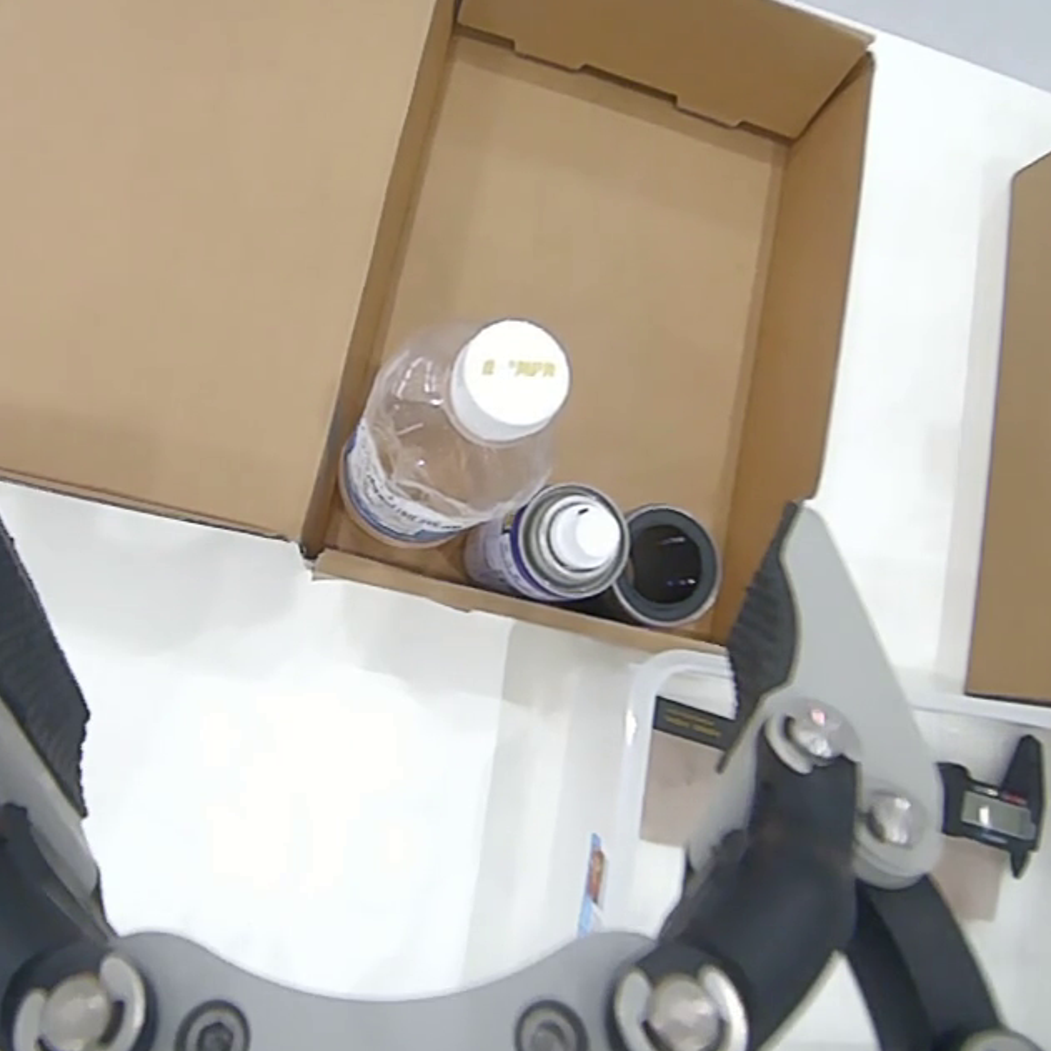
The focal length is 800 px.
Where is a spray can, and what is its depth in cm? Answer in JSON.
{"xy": [567, 543], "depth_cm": 29.8}
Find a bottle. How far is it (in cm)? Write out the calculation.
Pixel: (425, 488)
Edge pixels: (372, 394), (551, 470)
Size in pixels = sqrt((551 - 372)**2 + (470 - 394)**2) = 194 px
Physical size ~ 6.5 cm
Depth = focal length * physical size / size in pixels = 800 * 6.5 / 194 = 26.8 cm
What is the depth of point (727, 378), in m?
0.42
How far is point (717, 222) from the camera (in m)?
0.44
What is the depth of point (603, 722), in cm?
39.1
